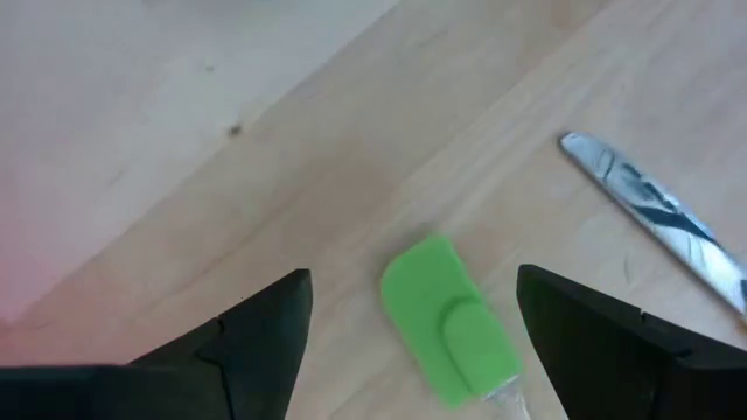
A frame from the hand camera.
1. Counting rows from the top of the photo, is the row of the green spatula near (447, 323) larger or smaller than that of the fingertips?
larger
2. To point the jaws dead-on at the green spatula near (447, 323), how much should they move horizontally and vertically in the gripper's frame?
1.4 centimetres right / 2.5 centimetres down
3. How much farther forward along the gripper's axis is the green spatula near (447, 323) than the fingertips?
1.4 centimetres
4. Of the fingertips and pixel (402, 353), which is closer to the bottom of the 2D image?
pixel (402, 353)
